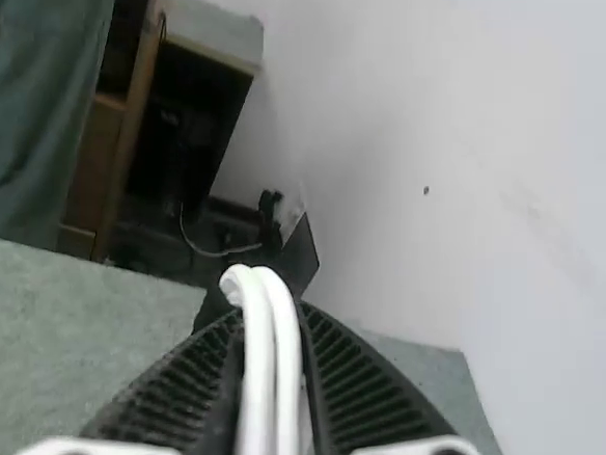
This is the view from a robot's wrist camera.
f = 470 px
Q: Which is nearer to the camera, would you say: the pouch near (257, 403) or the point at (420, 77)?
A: the pouch near (257, 403)
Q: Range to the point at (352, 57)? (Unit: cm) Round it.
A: about 150 centimeters
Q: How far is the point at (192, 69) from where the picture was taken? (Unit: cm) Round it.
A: about 173 centimeters
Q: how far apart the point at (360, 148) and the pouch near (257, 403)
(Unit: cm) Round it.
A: about 128 centimeters
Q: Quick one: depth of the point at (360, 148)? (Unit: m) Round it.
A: about 1.34 meters
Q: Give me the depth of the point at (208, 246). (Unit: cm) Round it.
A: about 184 centimeters
